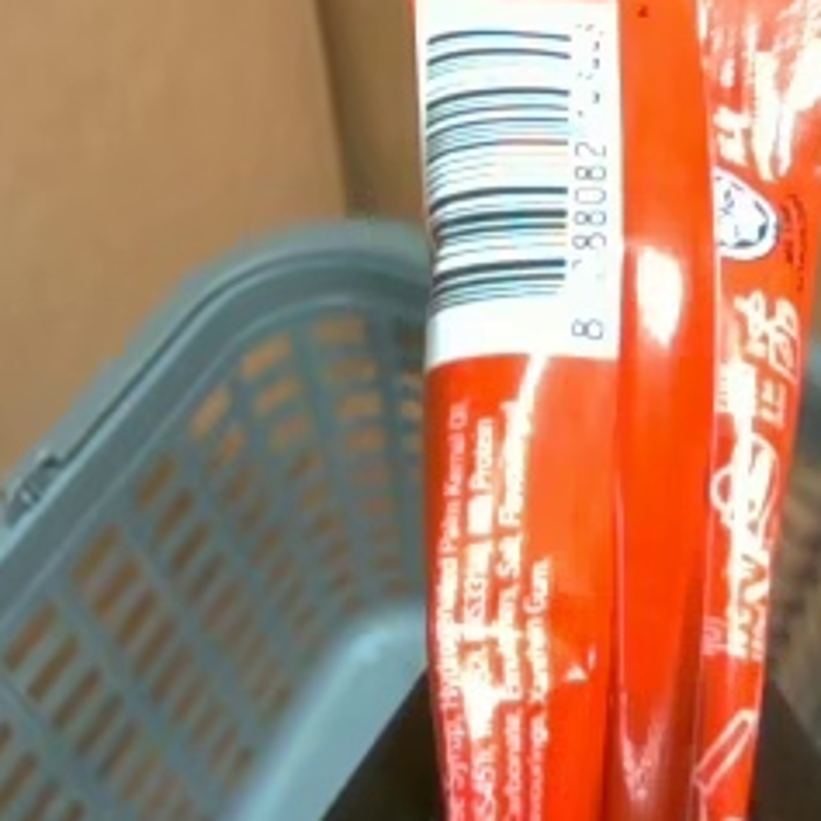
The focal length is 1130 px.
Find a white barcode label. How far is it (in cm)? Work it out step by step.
Location: (517, 53)
Edges: (426, 175), (616, 171)
Apparent size = sqrt((616 - 426)**2 + (175 - 171)**2) = 190 px
Actual size ~ 1.2 cm
Distance from the camera = focal length * actual size / apparent size = 1130 * 1.2 / 190 = 7.1 cm
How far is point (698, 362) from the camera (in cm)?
6.9
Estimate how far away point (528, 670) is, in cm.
6.7
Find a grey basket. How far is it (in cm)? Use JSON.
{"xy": [64, 767], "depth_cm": 42.3}
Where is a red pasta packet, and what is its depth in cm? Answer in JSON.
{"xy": [618, 15], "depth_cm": 7.5}
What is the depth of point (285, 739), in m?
0.56
